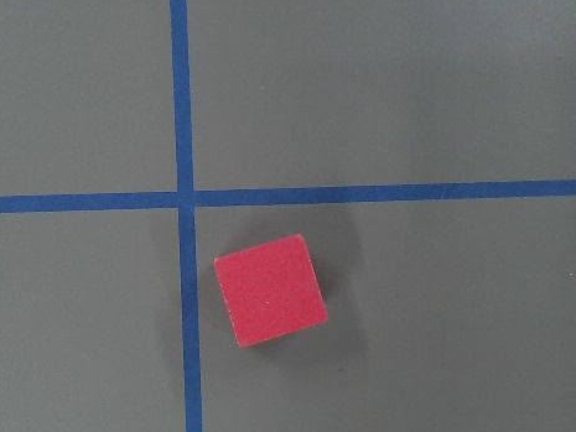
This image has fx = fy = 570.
the red block grip opening = 4.9 cm.
depth reading for the red block = 30.0 cm.
